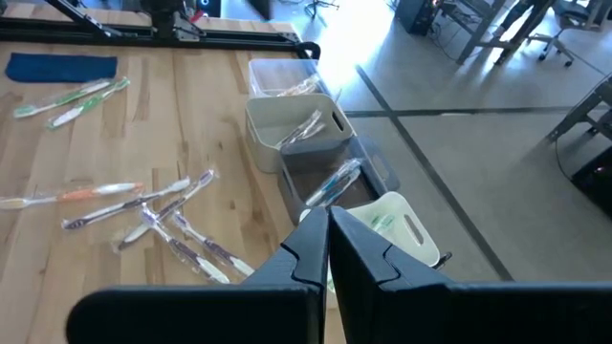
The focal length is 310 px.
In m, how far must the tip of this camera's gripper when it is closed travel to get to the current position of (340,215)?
0.015

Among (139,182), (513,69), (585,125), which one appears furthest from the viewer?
(513,69)

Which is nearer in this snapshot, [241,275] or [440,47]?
[241,275]

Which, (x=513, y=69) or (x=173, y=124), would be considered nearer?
(x=173, y=124)

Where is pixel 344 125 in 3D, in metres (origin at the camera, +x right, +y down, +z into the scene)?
(0.088, -0.092, 0.667)

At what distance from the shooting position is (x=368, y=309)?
0.066 metres

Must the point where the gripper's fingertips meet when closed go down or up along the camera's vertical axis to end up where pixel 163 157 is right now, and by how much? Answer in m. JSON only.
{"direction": "up", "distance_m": 0.040}

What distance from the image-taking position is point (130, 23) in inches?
32.62

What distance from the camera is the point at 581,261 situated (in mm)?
1775

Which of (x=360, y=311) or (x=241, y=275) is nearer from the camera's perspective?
(x=360, y=311)

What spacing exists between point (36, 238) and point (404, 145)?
2.010m

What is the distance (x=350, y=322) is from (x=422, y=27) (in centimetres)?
395.5

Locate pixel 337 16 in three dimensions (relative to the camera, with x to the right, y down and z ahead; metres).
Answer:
(0.365, -1.646, 3.353)

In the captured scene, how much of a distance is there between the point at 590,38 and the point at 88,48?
5.868 m

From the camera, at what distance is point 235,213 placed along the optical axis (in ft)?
1.748

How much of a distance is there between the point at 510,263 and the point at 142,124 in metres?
1.863

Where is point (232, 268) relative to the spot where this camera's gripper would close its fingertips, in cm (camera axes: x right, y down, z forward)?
(-11.6, 13.2, 35.7)

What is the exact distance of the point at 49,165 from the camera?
512 mm

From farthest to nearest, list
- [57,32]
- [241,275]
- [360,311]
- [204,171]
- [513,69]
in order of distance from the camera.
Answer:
1. [513,69]
2. [57,32]
3. [204,171]
4. [241,275]
5. [360,311]

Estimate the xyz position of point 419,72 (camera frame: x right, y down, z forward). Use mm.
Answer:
(1082, -902, 2891)

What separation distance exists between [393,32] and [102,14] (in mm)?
3150

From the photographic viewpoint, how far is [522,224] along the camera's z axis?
6.140 ft

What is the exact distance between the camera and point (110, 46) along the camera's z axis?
2.488ft

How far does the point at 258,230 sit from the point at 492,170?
215.2cm

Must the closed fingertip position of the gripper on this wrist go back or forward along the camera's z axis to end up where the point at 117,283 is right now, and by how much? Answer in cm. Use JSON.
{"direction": "forward", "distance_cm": 31.2}

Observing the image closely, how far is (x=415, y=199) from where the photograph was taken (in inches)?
71.28

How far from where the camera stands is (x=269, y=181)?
59.4 cm
